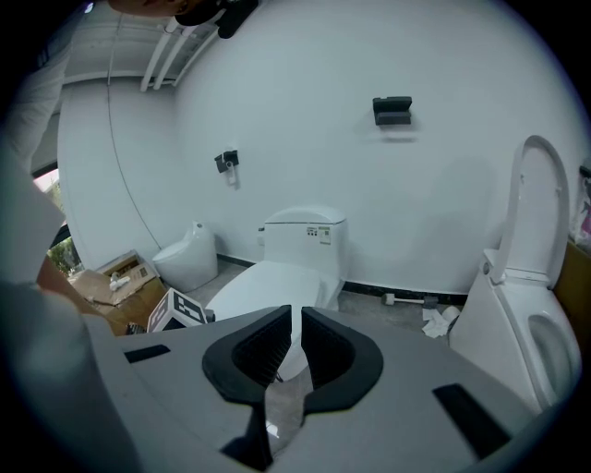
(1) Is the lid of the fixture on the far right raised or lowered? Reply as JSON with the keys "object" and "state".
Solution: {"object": "lid of the fixture on the far right", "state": "raised"}
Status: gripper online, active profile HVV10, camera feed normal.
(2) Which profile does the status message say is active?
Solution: Profile HVV10
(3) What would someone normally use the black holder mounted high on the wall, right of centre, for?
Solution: It looks like a toilet paper holder, normally used to keep a roll within reach.
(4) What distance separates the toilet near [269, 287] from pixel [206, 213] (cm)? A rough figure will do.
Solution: around 144cm
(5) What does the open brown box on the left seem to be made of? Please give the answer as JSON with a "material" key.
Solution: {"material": "cardboard"}
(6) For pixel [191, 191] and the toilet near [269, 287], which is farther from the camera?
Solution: pixel [191, 191]
